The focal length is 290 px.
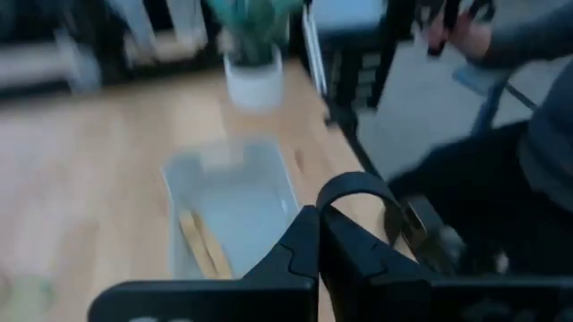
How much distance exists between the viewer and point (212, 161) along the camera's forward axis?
14.16 inches

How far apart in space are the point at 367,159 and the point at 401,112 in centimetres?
140.1

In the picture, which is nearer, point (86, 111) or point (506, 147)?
point (86, 111)

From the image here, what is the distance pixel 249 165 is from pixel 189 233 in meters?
0.111

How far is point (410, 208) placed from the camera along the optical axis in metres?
0.333

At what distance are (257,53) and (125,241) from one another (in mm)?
321

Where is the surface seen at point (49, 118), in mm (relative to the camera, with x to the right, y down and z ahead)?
(-414, -80, 497)

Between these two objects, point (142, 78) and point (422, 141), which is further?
point (422, 141)

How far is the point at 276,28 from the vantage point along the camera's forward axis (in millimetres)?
403

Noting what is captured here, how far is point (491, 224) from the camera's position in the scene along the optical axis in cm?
59.6

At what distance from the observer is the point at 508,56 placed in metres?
0.604

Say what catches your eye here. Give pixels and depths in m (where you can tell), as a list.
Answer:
- person (524,134): 0.648 m
- black rubber band (358,190)
- pale shallow tray (243,191): 0.401 m

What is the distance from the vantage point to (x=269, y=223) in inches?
14.65

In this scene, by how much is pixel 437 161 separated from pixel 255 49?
1.711 ft

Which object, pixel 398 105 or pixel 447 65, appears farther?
pixel 447 65

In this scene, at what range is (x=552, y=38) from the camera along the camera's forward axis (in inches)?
22.04

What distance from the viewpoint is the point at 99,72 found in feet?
1.764

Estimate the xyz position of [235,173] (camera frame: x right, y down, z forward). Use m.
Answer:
(-0.070, 0.011, 0.384)
